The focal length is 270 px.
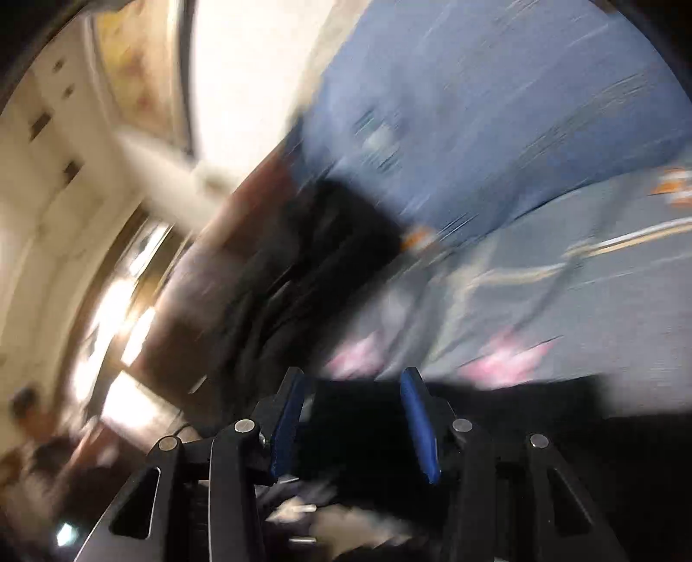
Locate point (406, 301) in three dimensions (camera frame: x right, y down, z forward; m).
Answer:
(0.106, -0.002, 0.476)

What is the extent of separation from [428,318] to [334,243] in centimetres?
22.9

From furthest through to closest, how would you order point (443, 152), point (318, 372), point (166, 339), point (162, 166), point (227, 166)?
point (162, 166) → point (227, 166) → point (166, 339) → point (318, 372) → point (443, 152)

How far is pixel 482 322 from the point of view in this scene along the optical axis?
12.18 inches

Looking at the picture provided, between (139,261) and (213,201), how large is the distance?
1215mm

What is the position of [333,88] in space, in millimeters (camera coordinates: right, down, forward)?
(-32, -473, 446)

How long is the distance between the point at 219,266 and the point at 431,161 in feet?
1.814

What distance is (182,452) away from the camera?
2.43 inches

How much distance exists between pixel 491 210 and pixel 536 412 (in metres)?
0.358

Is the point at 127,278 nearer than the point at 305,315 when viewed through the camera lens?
No

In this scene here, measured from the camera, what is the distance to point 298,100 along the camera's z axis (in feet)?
2.434

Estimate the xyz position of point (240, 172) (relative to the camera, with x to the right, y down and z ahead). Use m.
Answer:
(-0.564, -0.686, 1.200)

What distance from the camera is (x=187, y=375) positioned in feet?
1.872

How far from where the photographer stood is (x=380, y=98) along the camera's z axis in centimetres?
39.0

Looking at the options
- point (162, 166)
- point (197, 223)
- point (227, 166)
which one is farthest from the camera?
point (197, 223)

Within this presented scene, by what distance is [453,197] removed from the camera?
0.432 meters

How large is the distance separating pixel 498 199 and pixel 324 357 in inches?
16.53

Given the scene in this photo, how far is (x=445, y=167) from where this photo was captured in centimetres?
40.0

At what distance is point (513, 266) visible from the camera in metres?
0.313

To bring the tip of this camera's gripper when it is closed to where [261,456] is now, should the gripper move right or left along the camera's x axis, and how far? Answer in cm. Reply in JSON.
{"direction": "left", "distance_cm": 2.6}

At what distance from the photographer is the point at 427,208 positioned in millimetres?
491

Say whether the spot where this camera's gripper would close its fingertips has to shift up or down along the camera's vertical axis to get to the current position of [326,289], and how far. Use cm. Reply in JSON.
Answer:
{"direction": "up", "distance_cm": 6.2}

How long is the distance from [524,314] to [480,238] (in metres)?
0.251

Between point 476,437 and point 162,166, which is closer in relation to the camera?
point 476,437

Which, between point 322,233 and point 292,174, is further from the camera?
point 292,174

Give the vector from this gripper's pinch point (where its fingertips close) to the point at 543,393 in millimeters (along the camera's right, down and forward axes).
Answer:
(158, 36, 35)

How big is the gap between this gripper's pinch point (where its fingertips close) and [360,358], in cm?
33.3
